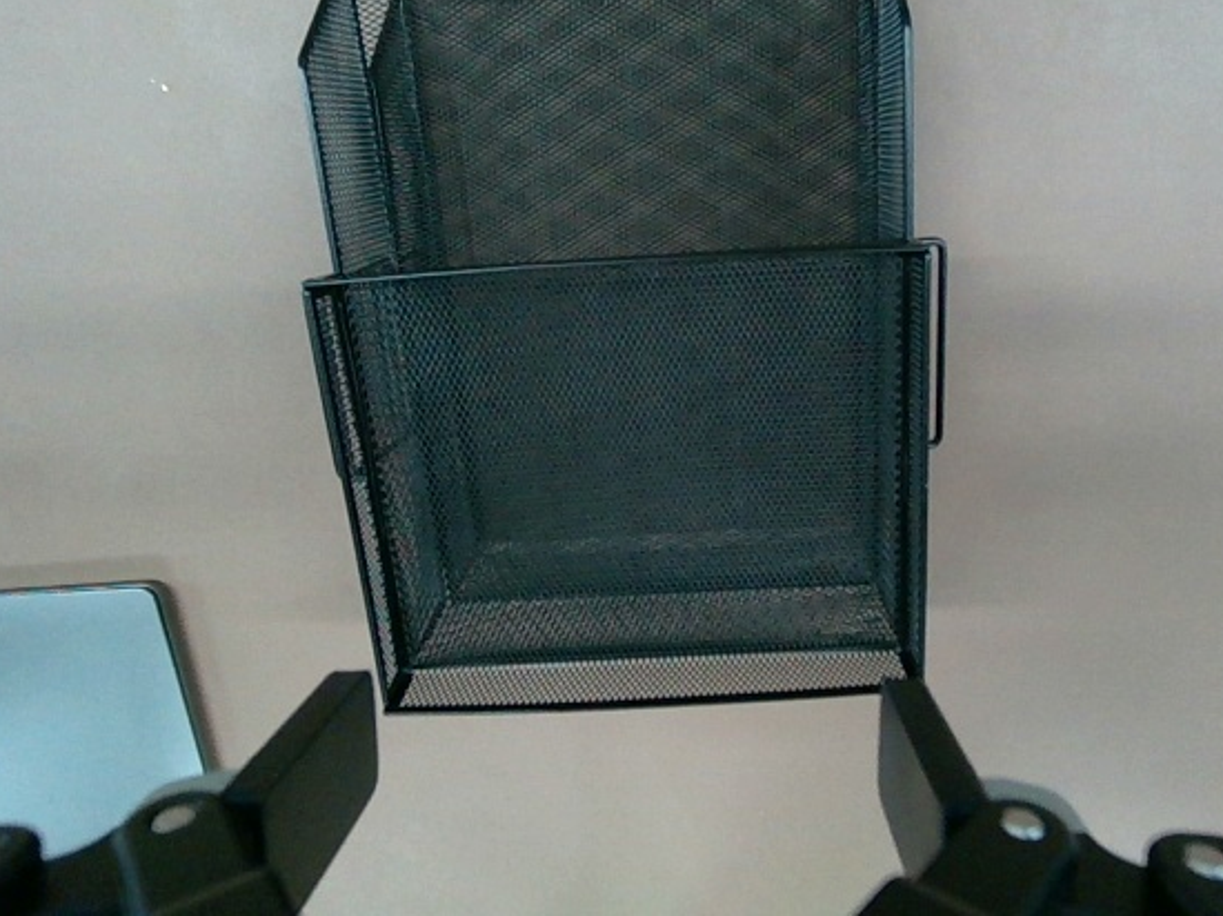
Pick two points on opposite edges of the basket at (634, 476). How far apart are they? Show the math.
Physical size ≈ 25.3 cm
Opposite edges: (348, 497), (925, 465)
Size in the image = sqrt((925 - 348)^2 + (497 - 465)^2) = 578 px
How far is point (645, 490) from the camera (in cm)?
51.8
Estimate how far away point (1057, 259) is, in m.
0.48
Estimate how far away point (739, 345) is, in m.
0.49
